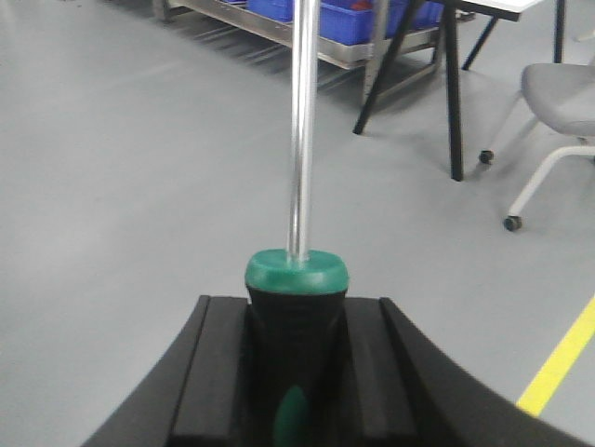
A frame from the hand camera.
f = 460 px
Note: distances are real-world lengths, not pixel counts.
The vector from pixel (x=429, y=226) to pixel (x=265, y=189) has a length of 2 feet.
The segment joining pixel (x=571, y=215) and pixel (x=19, y=119) has a length of 8 feet.
The camera depth at pixel (x=19, y=119) is 8 feet.
In this image, the depth of pixel (x=265, y=189) is roughly 6 feet.
The camera depth at pixel (x=571, y=215) is 6 feet.
Along the camera's viewing axis, pixel (x=429, y=226) is 6 feet out.
The actual distance between pixel (x=475, y=168) and pixel (x=266, y=376) is close to 7 feet.
From where the picture was taken, pixel (x=475, y=168) is about 7 feet away.
